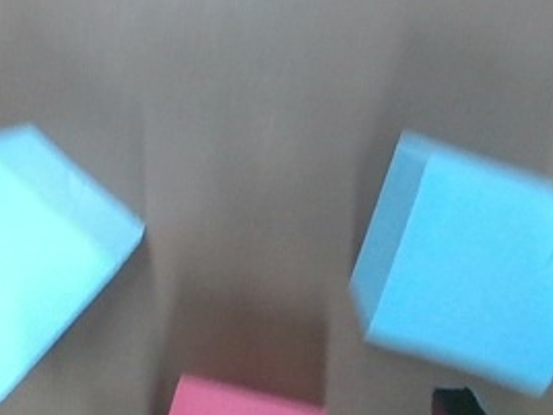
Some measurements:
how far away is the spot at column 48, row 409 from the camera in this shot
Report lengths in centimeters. 33 centimeters
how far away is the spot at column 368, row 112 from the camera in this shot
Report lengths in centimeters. 31 centimeters
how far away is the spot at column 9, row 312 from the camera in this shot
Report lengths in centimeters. 26 centimeters
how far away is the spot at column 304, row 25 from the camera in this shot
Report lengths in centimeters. 30 centimeters
